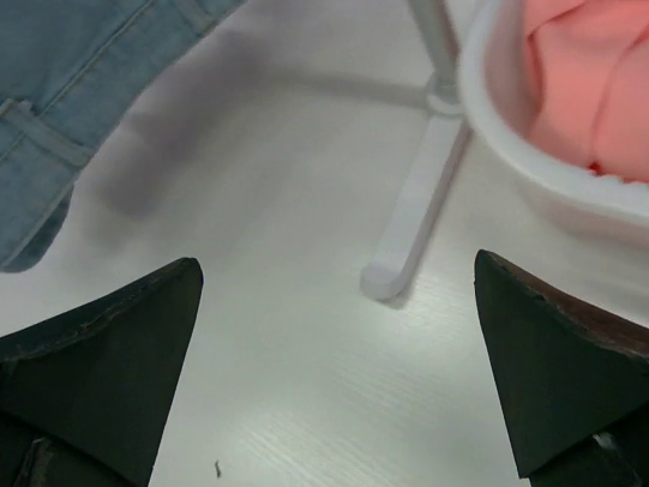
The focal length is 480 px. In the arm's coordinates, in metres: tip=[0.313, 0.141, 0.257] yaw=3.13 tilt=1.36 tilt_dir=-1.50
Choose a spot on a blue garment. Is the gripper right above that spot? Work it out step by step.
Blue garment: pixel (84, 1)
Where the gripper would land: (457, 364)
Offset right in the picture ≈ -0.178 m
Offset up in the picture ≈ 0.201 m
Picture right, in the arm's axes = (cos(yaw), sin(yaw)) = (cos(3.13), sin(3.13)) = (-1.000, 0.012)
Picture up, in the arm's axes = (-sin(yaw), cos(yaw)) = (-0.012, -1.000)
Move = offset right * picture right + offset up * picture up = -0.178 * (-1.000, 0.012) + 0.201 * (-0.012, -1.000) = (0.176, -0.203) m
New position = tip + move = (0.313, 0.141) + (0.176, -0.203) = (0.489, -0.062) m
Distance to move = sqrt(0.176^2 + (-0.203)^2) = 0.269 m
Lined up (within 0.02 m)? 0.269 >= 0.02, so no
